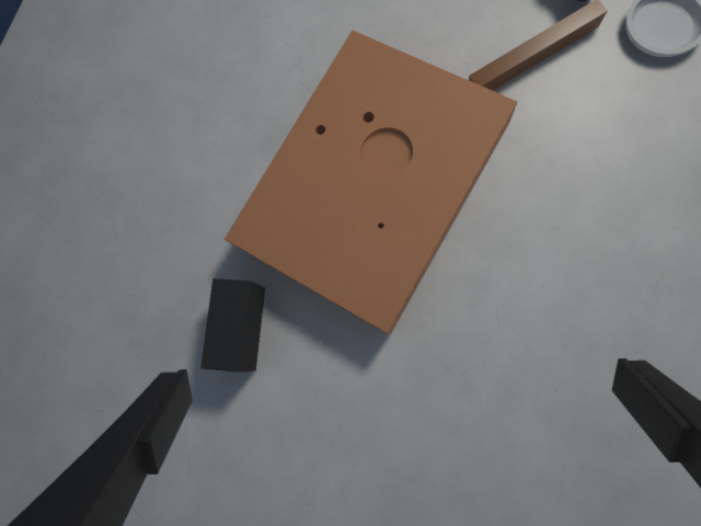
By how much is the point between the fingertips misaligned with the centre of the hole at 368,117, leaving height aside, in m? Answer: 0.193
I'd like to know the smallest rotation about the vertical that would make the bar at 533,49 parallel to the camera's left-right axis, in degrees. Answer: 30
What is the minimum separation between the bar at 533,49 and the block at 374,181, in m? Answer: 0.006
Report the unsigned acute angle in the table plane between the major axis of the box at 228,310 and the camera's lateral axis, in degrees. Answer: 85
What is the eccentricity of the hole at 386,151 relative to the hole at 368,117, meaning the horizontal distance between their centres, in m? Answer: 0.033
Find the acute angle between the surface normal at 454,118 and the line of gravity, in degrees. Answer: 0
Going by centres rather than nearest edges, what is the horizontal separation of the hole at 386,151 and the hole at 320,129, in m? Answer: 0.056
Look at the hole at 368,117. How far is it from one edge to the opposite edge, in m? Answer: 0.009
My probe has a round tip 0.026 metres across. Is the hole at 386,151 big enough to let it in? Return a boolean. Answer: true
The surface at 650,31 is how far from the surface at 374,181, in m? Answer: 0.260
